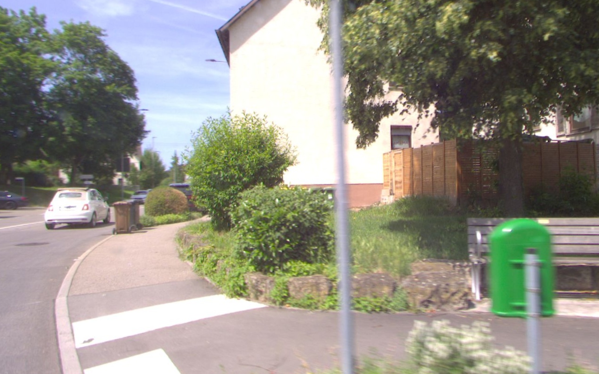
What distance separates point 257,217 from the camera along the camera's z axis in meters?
5.99

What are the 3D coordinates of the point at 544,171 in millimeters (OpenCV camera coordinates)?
(7801, -492, 13915)

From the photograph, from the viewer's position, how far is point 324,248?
20.3 feet

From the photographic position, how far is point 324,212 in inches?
250

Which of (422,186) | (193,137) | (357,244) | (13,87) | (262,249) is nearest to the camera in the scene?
(262,249)

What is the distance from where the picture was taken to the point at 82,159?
50.8 meters

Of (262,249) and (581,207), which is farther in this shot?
(581,207)

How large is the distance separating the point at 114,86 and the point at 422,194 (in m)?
42.3

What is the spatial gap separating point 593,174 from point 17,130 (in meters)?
45.5

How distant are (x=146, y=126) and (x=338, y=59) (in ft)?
195

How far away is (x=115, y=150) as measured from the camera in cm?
5003

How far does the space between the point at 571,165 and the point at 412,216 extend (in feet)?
17.5

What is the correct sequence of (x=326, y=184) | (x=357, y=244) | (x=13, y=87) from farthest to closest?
(x=13, y=87), (x=326, y=184), (x=357, y=244)

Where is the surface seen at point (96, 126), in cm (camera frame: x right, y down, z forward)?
(-1914, -559, 4601)

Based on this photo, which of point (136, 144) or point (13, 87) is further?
point (136, 144)

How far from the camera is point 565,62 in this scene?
5867mm

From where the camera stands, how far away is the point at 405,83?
588 cm

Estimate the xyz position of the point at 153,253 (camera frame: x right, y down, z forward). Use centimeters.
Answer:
(-306, 136, 1014)

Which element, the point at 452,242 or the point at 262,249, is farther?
the point at 452,242

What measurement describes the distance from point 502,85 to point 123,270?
21.9 ft

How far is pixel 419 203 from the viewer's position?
13.9 metres

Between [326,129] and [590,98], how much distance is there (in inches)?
481

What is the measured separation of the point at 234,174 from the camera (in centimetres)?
1036
